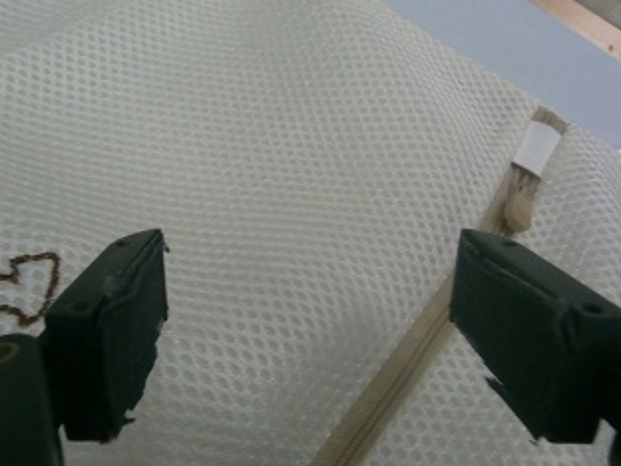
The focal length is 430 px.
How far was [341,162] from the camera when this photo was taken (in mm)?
161

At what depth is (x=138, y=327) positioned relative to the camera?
2.95 inches

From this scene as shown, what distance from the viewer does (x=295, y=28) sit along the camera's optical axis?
0.585ft

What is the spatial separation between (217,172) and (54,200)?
0.052m

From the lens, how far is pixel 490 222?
16.4cm

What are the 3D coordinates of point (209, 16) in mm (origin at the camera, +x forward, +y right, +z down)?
(172, -41, -88)

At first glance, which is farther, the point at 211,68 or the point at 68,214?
the point at 211,68

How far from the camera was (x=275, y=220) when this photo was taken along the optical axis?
5.74 inches

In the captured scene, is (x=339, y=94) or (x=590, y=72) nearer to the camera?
(x=339, y=94)

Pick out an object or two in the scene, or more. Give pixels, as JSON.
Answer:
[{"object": "mesh", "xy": [299, 144]}]

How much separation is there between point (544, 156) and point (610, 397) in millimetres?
133

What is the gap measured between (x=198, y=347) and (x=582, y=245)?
5.58 inches

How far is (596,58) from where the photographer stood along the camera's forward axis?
8.72 inches

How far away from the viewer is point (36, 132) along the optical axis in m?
0.133

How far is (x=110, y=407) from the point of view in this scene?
64 mm

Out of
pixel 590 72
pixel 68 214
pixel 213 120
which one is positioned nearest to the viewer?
pixel 68 214

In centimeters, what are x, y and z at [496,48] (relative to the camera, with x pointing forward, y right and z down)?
(20.9, 8.6, -8.6)
